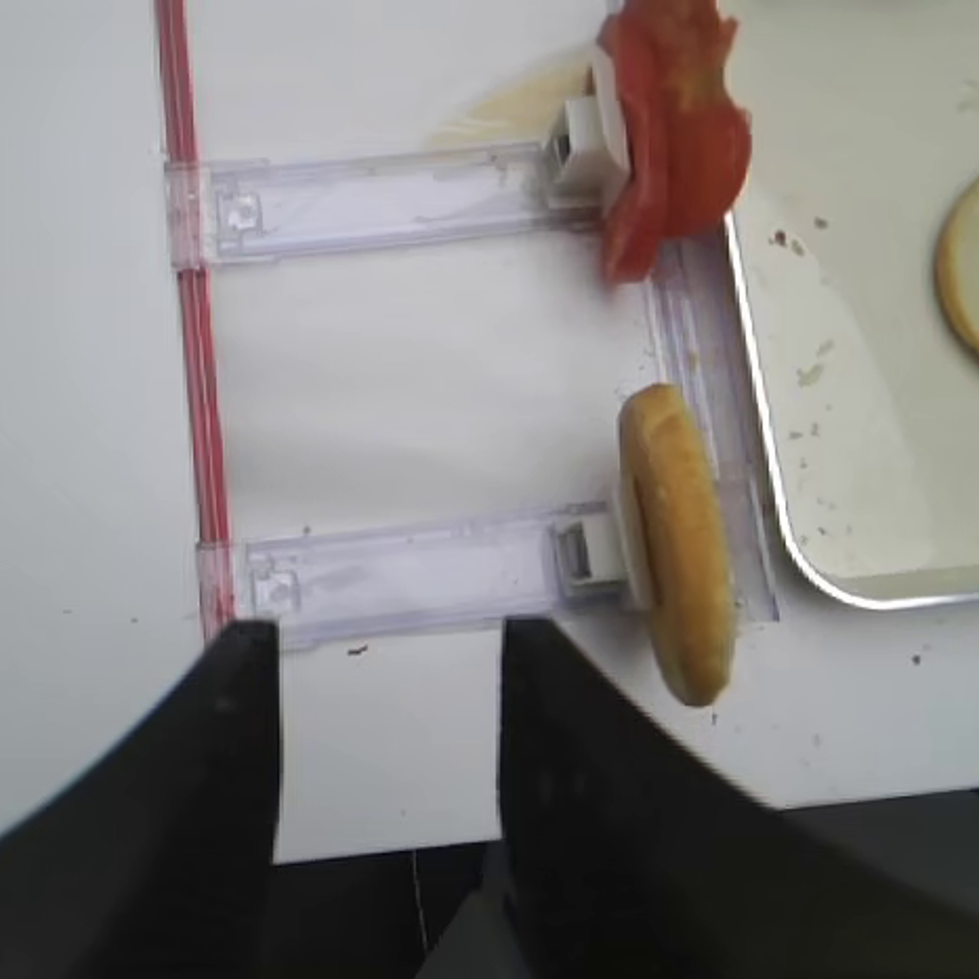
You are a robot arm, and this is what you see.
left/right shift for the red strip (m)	left: 0.054
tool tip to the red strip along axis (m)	0.208
